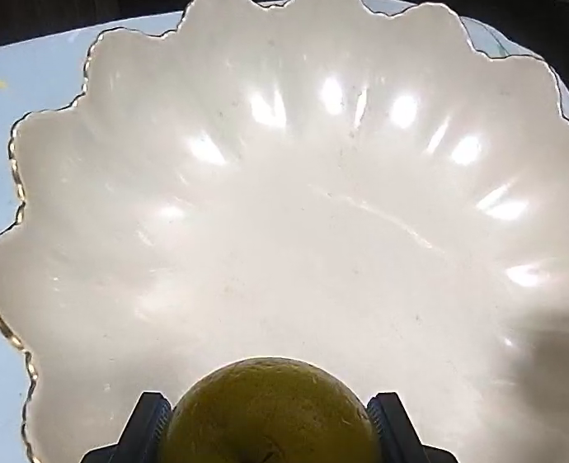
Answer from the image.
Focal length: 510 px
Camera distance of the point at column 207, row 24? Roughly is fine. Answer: I'd say 9 in.
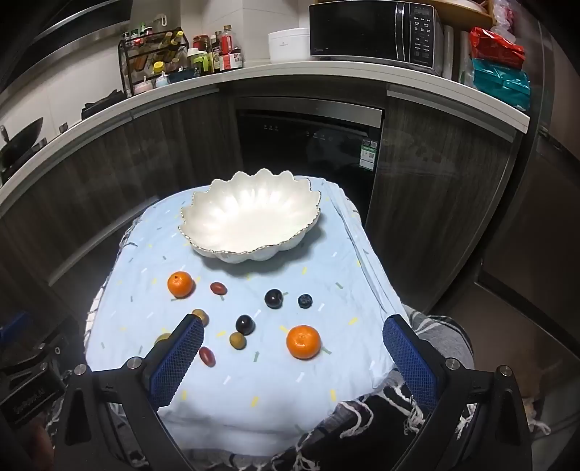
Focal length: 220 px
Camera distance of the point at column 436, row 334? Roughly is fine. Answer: I'd say 9 in.
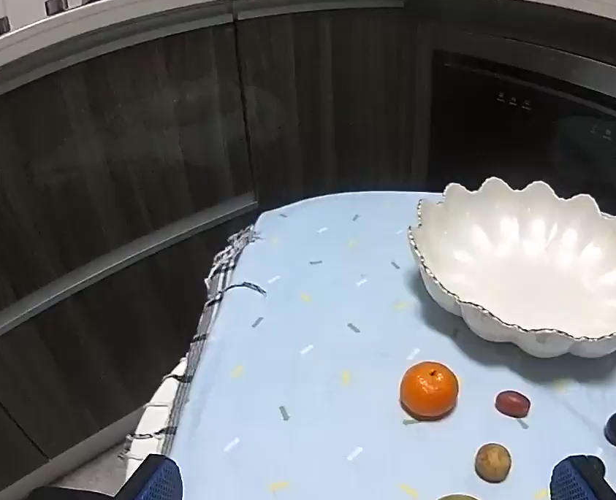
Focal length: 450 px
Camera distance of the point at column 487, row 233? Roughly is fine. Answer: I'd say 20 in.
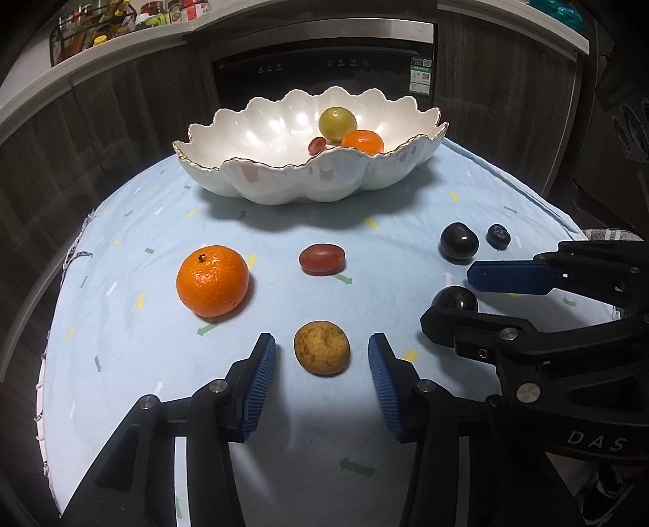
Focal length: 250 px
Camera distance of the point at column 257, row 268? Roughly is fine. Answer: I'd say 7 in.
